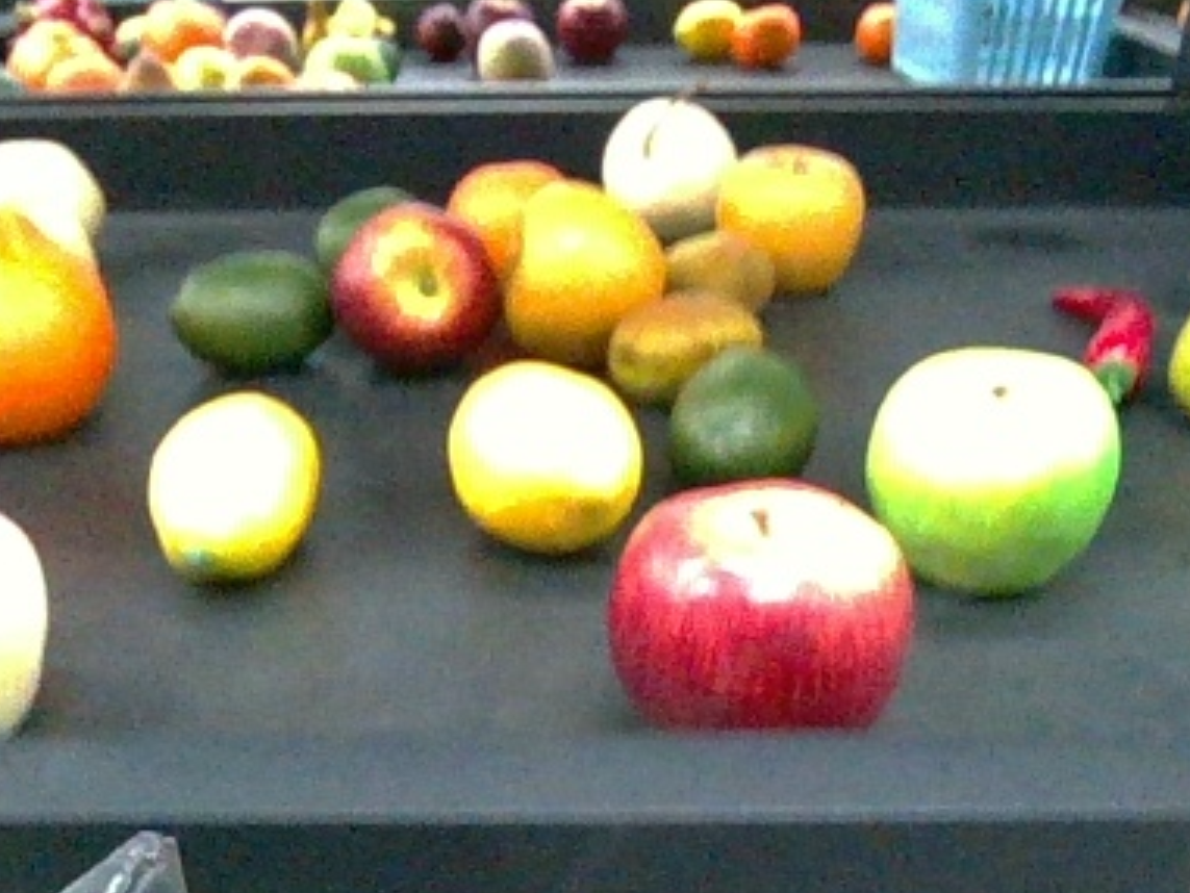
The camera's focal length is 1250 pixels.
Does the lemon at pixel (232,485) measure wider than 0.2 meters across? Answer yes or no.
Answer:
No.
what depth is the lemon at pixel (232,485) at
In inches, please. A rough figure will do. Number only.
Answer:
17
